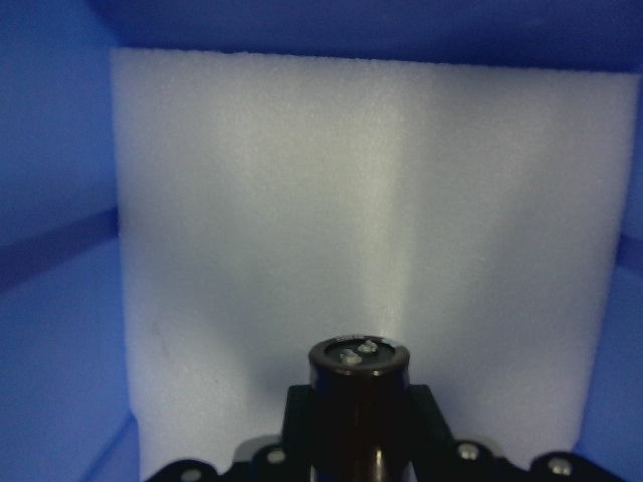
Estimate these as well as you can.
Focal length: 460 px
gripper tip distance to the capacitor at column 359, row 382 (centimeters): 4.0
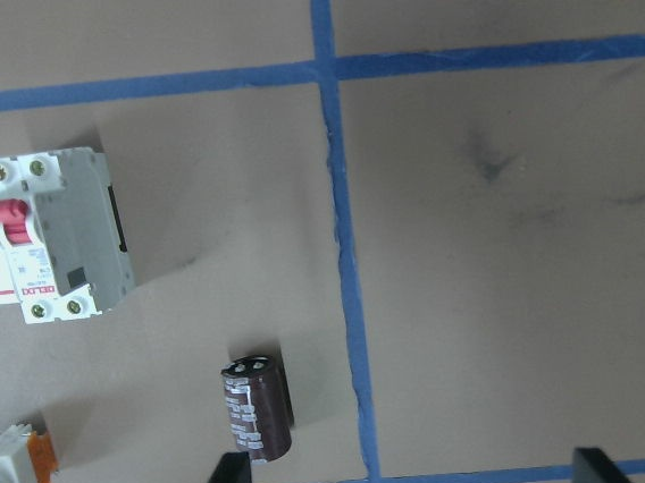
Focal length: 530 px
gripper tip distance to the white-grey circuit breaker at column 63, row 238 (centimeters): 17.5
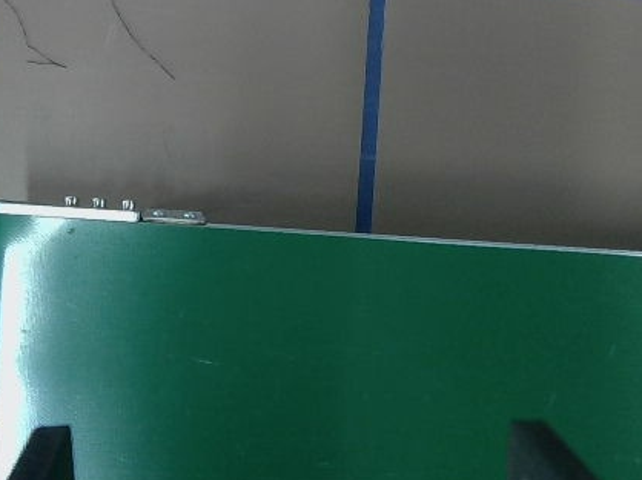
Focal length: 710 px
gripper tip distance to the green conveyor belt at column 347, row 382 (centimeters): 21.7
